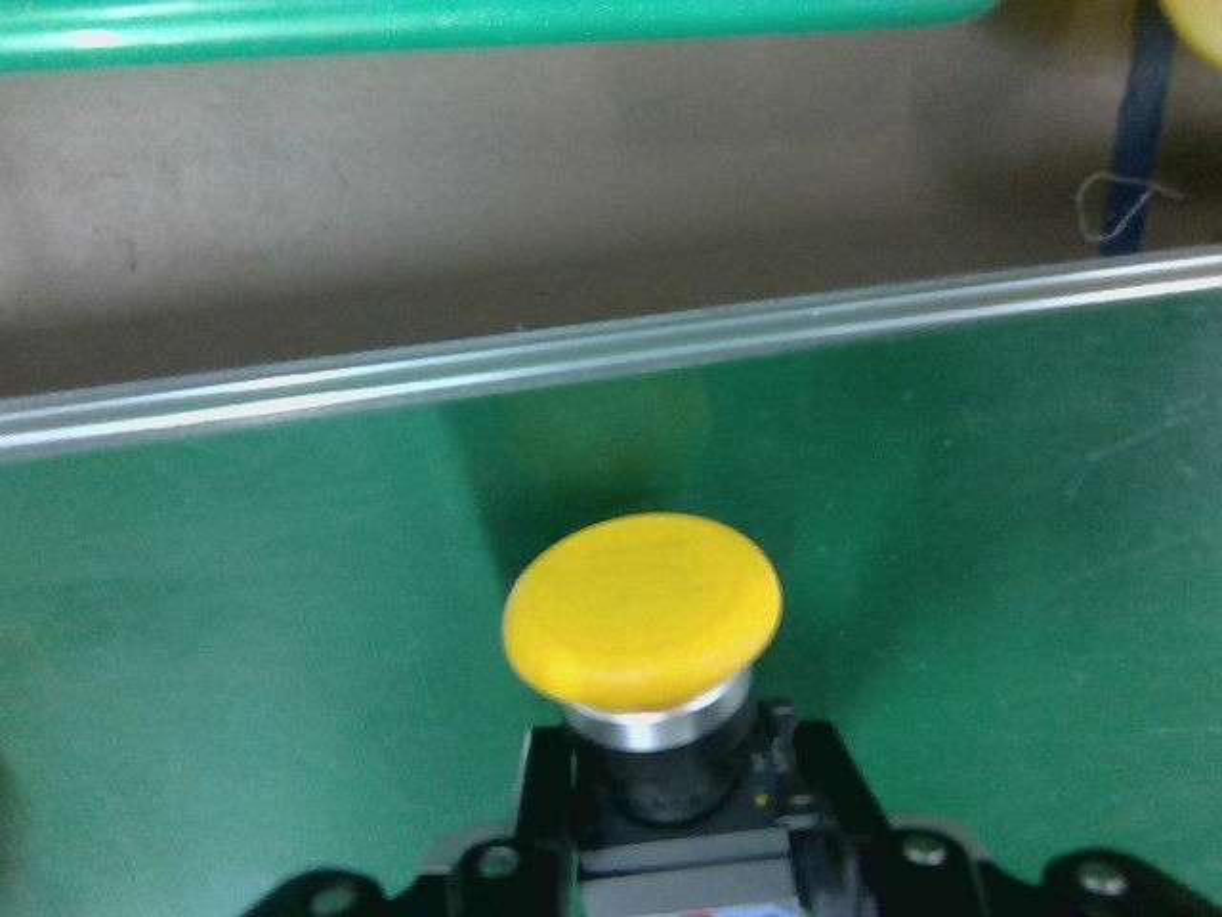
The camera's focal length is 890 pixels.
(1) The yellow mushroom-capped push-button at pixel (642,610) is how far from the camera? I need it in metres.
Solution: Roughly 0.130 metres
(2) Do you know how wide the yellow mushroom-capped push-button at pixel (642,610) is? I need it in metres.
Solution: Roughly 0.040 metres
